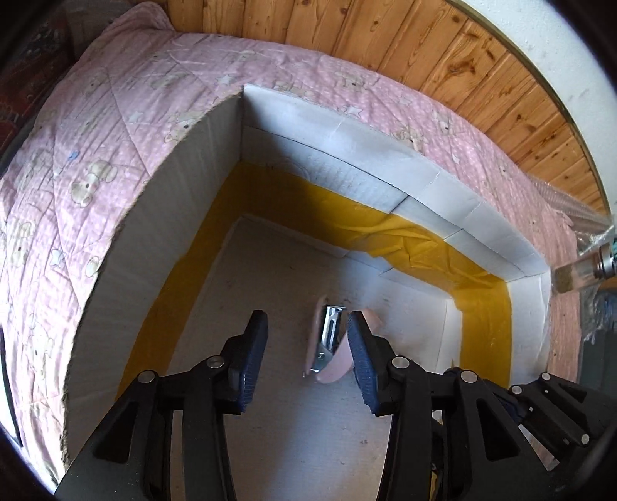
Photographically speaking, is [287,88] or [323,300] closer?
[323,300]

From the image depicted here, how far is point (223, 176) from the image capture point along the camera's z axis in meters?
0.10

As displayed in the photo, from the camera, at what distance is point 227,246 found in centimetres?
17.2

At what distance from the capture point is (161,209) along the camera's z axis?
6.7 centimetres

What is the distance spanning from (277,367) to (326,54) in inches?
18.44

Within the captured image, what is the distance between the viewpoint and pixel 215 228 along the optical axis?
134 millimetres

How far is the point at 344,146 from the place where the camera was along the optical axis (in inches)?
3.39

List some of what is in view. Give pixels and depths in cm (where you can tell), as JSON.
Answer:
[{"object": "bed", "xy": [116, 127]}, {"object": "white box", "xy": [339, 143], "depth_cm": 8.5}, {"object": "pink nail clipper", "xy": [328, 347], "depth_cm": 15.1}]

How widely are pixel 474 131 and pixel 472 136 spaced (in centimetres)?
2.9

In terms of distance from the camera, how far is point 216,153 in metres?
0.09

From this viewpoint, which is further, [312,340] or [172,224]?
[312,340]

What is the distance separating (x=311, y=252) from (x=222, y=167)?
105mm

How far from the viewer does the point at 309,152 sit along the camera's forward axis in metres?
0.09

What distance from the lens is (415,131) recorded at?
0.916ft

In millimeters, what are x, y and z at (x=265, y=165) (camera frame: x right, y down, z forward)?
(-20, -45, 111)

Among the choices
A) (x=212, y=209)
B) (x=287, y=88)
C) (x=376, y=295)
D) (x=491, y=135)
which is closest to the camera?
(x=212, y=209)

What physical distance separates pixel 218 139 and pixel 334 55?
15.74 inches

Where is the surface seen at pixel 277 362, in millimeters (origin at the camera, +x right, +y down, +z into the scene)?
(-20, 76, 157)
